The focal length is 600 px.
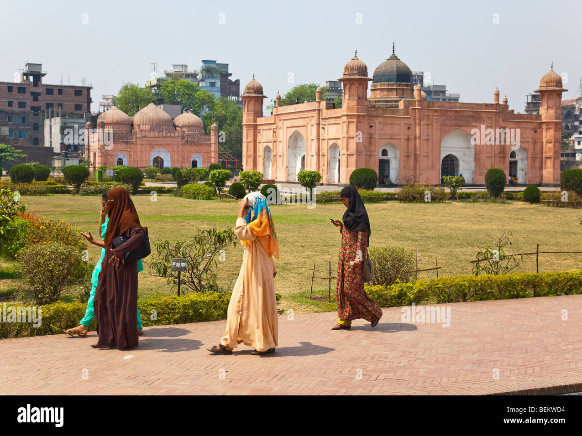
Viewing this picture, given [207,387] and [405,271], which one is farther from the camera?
[405,271]

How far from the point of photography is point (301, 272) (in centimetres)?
1001

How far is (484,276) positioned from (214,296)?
375 centimetres

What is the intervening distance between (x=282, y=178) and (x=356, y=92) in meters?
9.11

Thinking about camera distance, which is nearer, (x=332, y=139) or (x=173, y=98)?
(x=332, y=139)

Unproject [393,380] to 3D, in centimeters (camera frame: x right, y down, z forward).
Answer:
(79, 126, 467)

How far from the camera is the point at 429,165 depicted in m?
35.7

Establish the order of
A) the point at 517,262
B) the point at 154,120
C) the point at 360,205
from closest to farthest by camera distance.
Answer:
1. the point at 360,205
2. the point at 517,262
3. the point at 154,120

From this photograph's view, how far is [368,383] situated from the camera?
459 cm

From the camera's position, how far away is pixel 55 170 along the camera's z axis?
45413mm

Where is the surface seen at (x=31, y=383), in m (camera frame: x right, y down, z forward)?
(-1.92, 1.22, 4.46)

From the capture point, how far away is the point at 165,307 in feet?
21.6

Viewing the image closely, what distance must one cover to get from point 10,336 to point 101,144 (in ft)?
145

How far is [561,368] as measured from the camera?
5015 millimetres

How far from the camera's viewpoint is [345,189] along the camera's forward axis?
619 cm

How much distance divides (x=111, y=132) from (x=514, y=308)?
147ft

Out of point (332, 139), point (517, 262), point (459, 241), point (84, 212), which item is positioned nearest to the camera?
point (517, 262)

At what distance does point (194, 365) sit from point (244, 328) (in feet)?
1.88

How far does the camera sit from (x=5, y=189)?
27.6 ft

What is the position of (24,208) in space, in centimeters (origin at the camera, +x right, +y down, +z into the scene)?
(-374, -14, 845)

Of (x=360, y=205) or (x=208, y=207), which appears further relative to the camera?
(x=208, y=207)

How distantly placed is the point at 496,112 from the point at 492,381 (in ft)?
115
